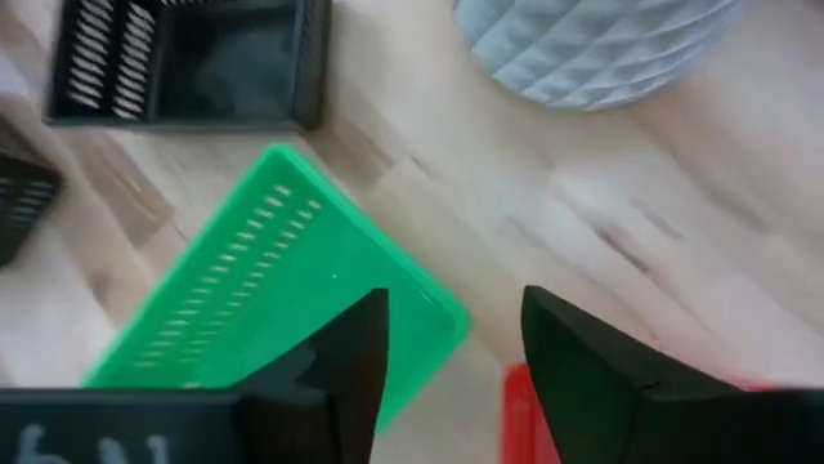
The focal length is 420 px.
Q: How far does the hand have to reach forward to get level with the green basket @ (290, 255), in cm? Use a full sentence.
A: The forward offset of the green basket @ (290, 255) from the gripper's fingertips along the gripper's pointing direction is 11.5 centimetres.
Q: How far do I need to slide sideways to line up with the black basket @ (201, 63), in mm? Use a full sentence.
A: Measured left/right from the fingertips, the black basket @ (201, 63) sits 154 millimetres left.
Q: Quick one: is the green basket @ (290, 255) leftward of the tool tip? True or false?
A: true
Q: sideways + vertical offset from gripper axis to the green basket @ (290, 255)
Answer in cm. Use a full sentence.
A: The alignment correction needed for the green basket @ (290, 255) in the gripper's own frame is 8.2 centimetres left and 3.7 centimetres down.
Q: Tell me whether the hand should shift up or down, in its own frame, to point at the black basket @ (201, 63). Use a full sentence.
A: In the end effector's frame, the vertical direction toward the black basket @ (201, 63) is up.
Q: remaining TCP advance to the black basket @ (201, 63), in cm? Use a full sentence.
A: Counting only the direction the gripper points, the black basket @ (201, 63) is ahead of the jaw tips by 19.6 centimetres.
